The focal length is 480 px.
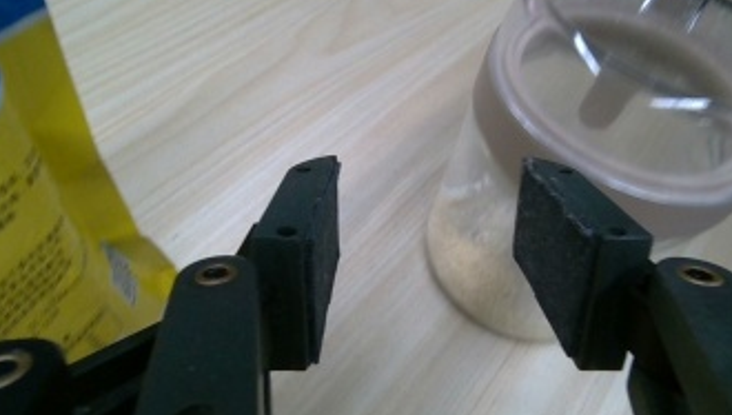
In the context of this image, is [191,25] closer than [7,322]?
No

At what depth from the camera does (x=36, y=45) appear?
0.09m

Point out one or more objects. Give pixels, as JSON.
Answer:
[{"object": "clear lidded plastic jar", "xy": [637, 140]}]

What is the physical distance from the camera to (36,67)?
0.09m

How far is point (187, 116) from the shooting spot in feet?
0.75

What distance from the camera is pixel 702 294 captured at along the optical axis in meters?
0.07

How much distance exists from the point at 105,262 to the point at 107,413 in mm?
76

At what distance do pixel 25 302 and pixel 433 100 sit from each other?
0.644 ft

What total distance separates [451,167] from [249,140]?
0.303 feet

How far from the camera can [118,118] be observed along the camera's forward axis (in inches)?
8.78

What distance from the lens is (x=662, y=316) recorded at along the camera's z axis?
0.221 ft

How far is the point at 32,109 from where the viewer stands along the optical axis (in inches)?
3.81

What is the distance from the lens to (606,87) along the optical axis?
12.5 cm

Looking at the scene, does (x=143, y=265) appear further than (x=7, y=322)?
Yes

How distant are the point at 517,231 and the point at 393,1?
23.2cm

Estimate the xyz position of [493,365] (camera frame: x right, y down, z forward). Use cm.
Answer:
(4.6, 5.7, 17.3)

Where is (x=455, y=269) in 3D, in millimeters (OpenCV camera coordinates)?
(35, 24, 186)

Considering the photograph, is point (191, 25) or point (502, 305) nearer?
point (502, 305)
